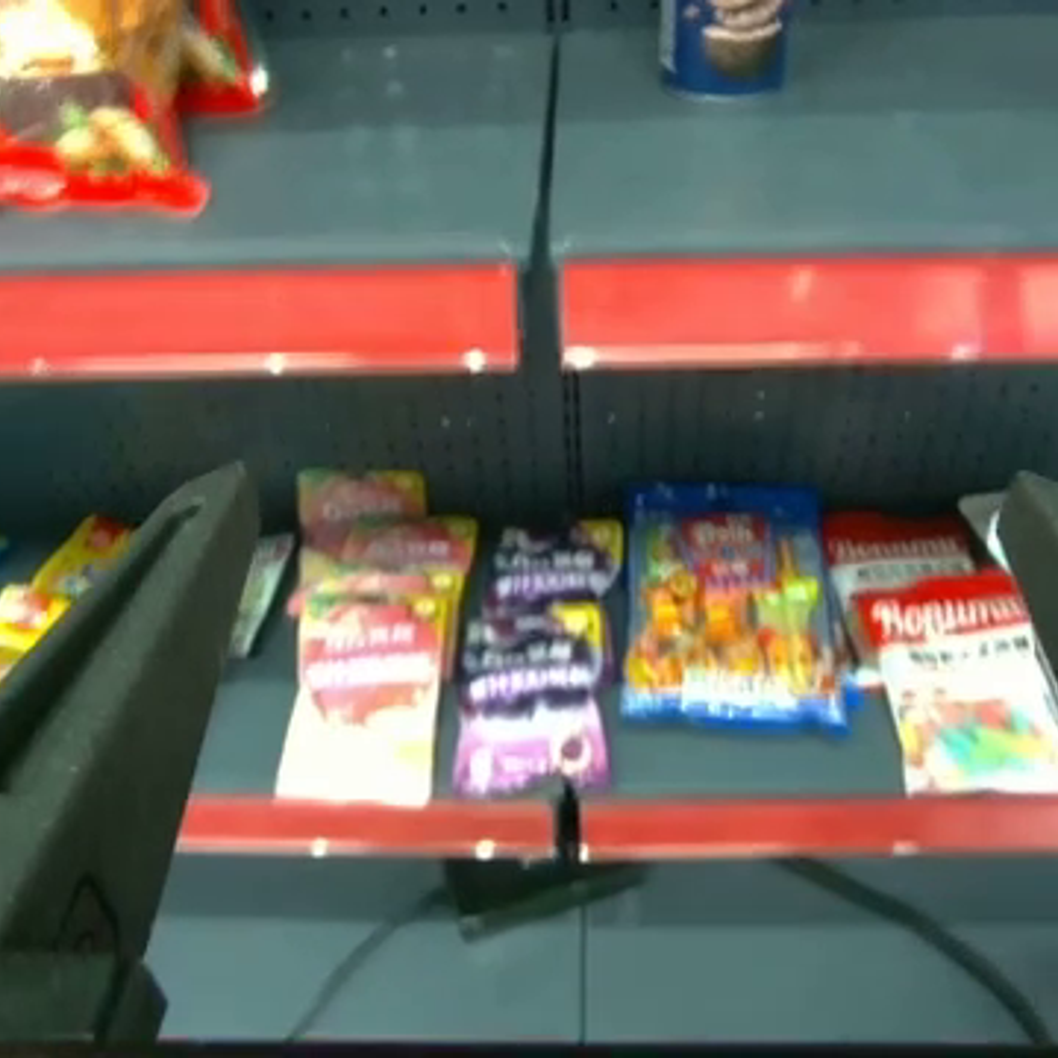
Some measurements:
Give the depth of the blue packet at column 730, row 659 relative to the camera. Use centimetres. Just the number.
69.9

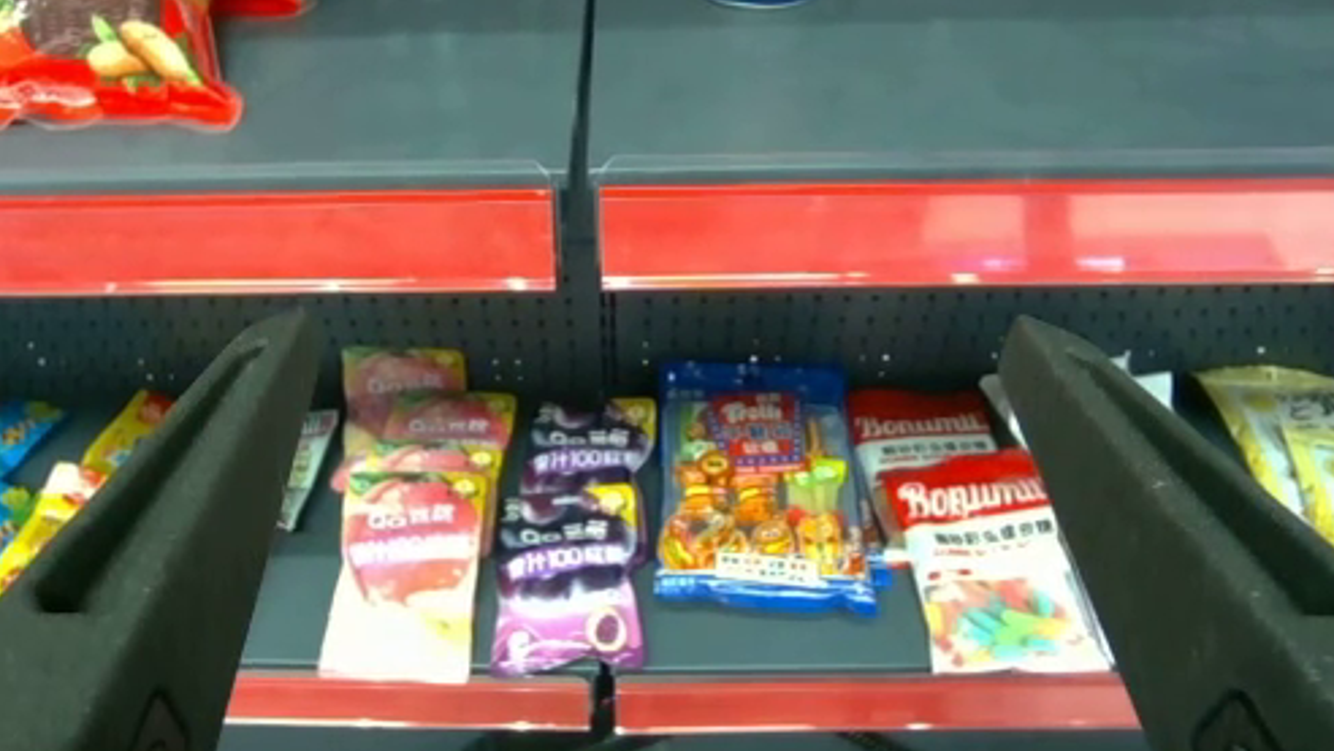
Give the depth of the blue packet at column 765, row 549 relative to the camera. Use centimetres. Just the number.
65.8

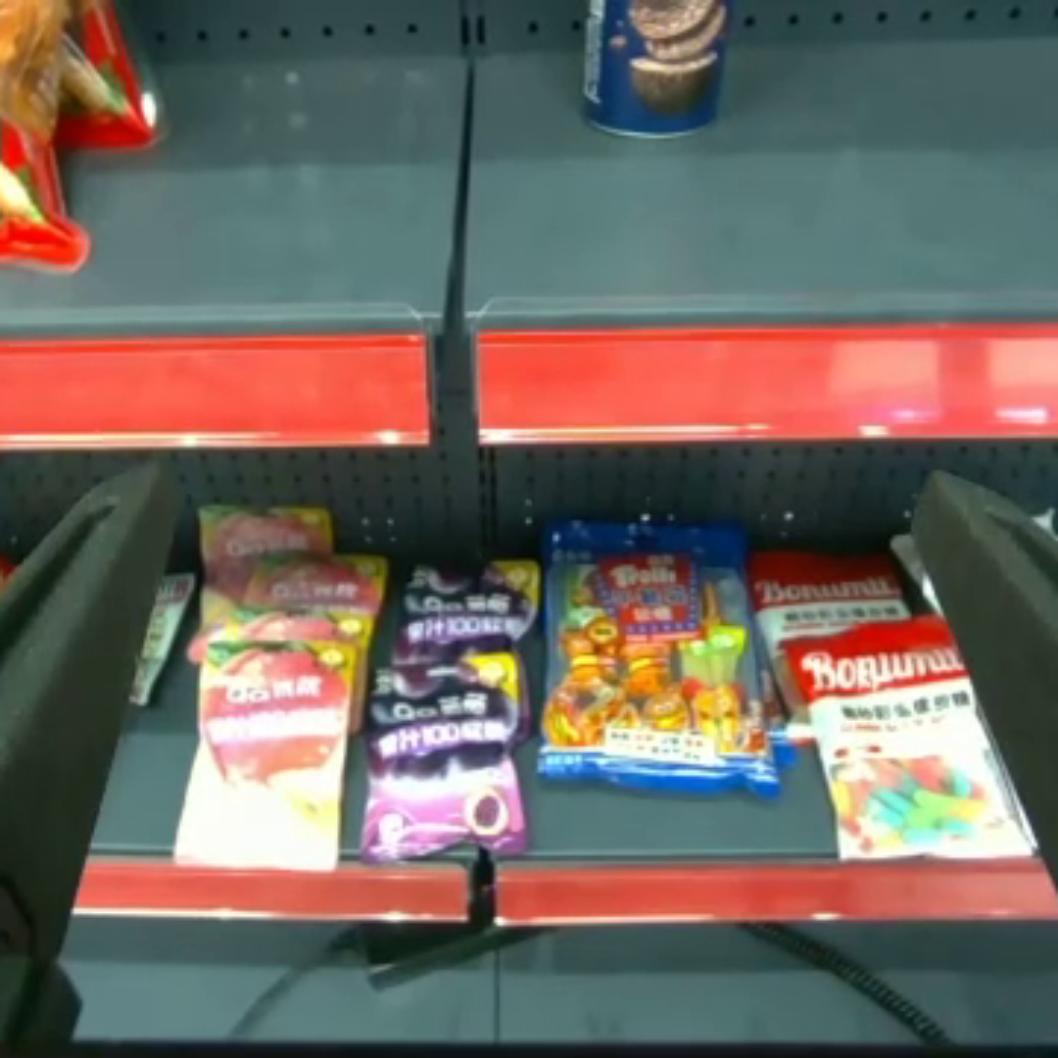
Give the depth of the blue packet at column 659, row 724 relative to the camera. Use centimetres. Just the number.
65.8

